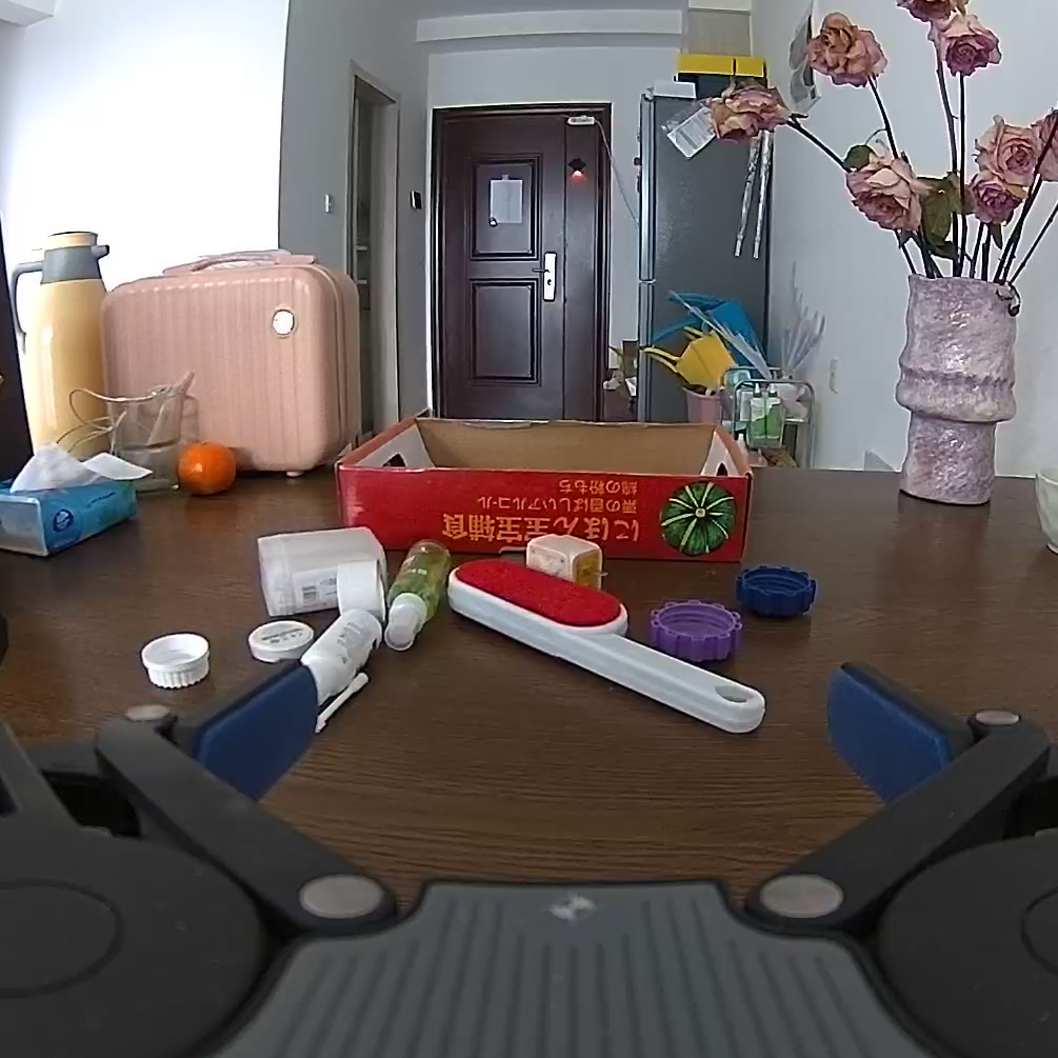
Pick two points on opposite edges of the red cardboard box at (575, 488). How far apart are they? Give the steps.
Real span ~ 32.6 cm
Edges: (337, 480), (748, 494)
Span in the image = sqrt((748 - 337)**2 + (494 - 480)**2) = 411 px
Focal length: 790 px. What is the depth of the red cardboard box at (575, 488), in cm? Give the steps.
Distance from the camera = focal length * real span / span in the image = 790 * 32.6 / 411 = 62.7 cm
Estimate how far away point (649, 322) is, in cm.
339.7
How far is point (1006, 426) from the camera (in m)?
1.039
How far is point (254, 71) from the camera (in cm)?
272.4
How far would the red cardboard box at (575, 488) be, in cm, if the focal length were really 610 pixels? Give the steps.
Distance from the camera = focal length * real span / span in the image = 610 * 32.6 / 411 = 48.4 cm
